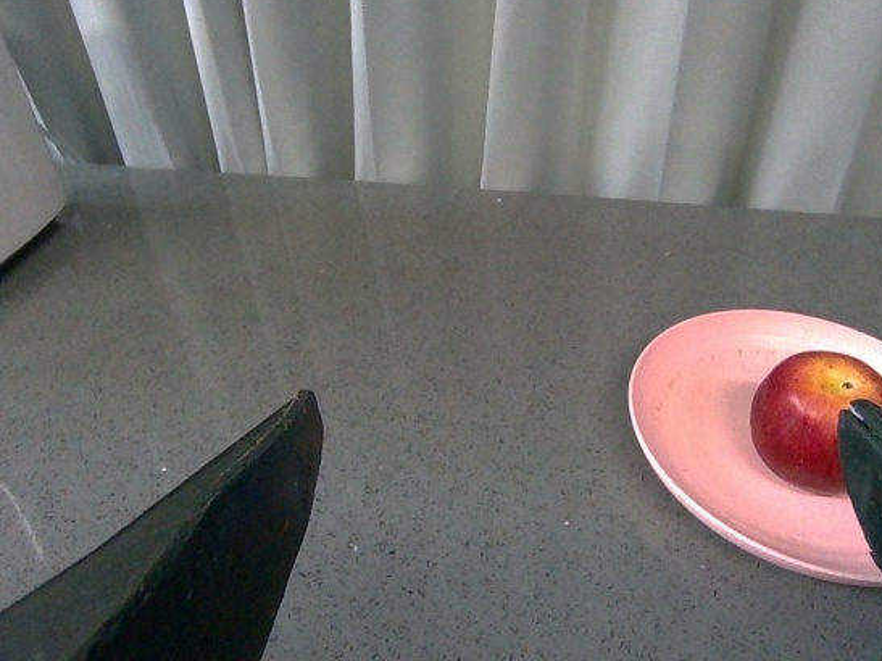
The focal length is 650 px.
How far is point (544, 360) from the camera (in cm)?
48.7
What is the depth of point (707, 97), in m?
0.66
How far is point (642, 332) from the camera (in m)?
0.52
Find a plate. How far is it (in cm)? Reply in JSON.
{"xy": [697, 378], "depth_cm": 46.3}
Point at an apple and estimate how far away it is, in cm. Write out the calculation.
Location: (800, 399)
Opposite edges: (775, 473), (858, 360)
Size in pixels = sqrt((858 - 775)^2 + (473 - 360)^2) = 140 px
Physical size ≈ 8.1 cm
Distance = focal length * physical size / size in pixels = 650 * 8.1 / 140 = 37.6 cm
